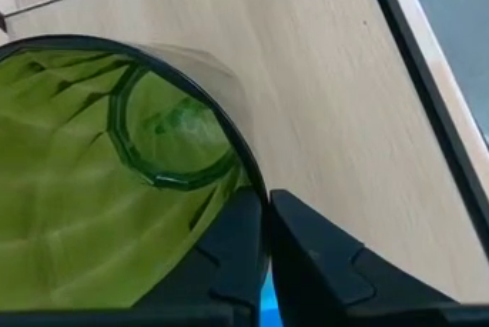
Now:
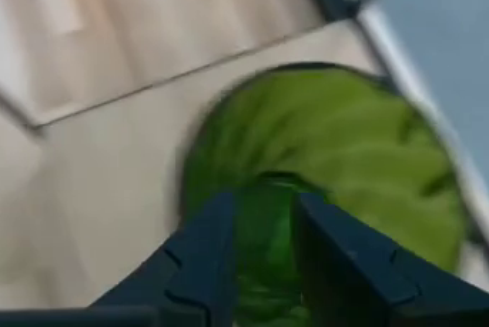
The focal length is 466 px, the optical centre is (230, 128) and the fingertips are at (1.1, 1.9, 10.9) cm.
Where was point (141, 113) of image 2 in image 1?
[107, 7]
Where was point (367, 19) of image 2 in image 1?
out of view
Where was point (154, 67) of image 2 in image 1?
out of view
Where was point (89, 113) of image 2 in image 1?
[51, 6]
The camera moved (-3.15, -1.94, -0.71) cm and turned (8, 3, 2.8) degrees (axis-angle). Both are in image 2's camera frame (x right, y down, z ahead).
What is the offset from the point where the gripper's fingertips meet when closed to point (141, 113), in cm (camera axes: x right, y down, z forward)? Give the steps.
In image 1: (107, 7)
Lens distortion: small
Corrected for the turn = (107, 7) rotated by (-8, -3, -2.8) degrees = (80, 80)
Shift in x = 80 - 141 = -61 px
Pixels from centre = 80 - 230 = -150 px
Depth = (focal length * move right - pixels from centre * move ahead) / shift = (466 * (-3.15) - (-150) * (-0.71)) / (-61) = (-1467.9 - 106.5) / (-61) = -1574.4 / (-61) = 25.8 cm
Right of the camera = (x - centre x) * depth / focal length = (141 - 230) * 25.8 / 466 = -4.9 cm
Down from the camera = (y - centre y) * depth / focal length = (113 - 128) * 25.8 / 466 = -0.8 cm
Offset = (right, down, depth) - fingertips = (-4.9, -0.8, 25.8) - (1.1, 1.9, 10.9) = (-6.0, -2.7, 14.9) cm
Between the fingers? no
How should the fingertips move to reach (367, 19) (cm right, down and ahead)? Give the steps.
In image 1: out of view, so can't triangulate
Estimated depth ~ 31.0 cm
Right of the camera = (x - centre x) * depth / focal length = (367 - 230) * 31.0 / 466 = 9.1 cm
Down from the camera = (y - centre y) * depth / focal length = (19 - 128) * 31.0 / 466 = -7.3 cm
Offset = (right, down, depth) - fingertips = (9.1, -7.3, 31.0) - (1.1, 1.9, 10.9) = (8.0, -9.2, 20.1) cm
Between the fingers? no
